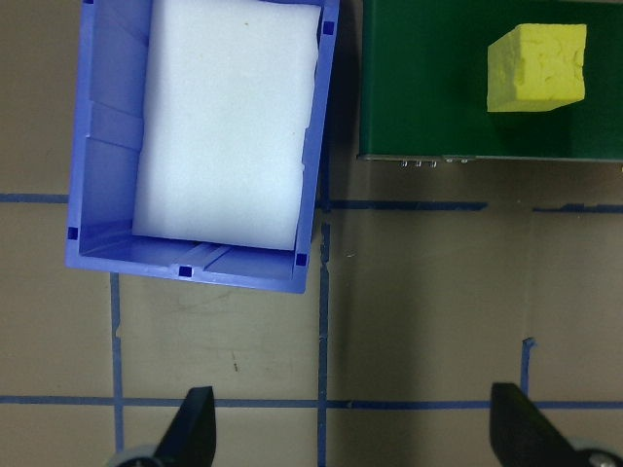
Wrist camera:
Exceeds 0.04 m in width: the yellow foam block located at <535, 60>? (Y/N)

Y

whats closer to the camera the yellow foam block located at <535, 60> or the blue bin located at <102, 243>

yellow foam block

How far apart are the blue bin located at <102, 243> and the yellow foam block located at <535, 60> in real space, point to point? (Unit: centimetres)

40.1

